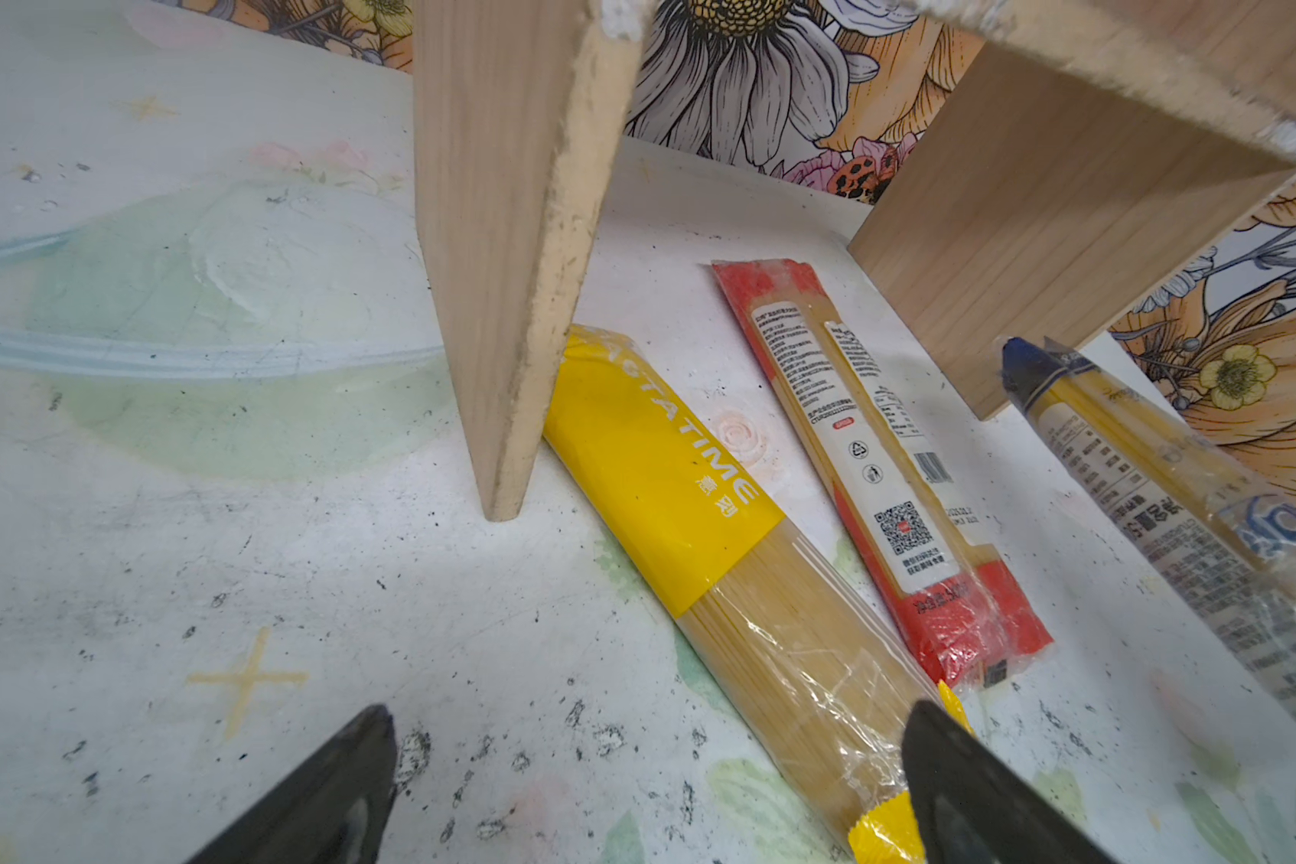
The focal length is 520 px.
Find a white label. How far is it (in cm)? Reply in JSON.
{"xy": [903, 533], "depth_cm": 27.8}
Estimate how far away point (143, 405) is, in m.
0.209
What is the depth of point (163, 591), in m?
0.177
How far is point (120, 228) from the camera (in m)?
0.250
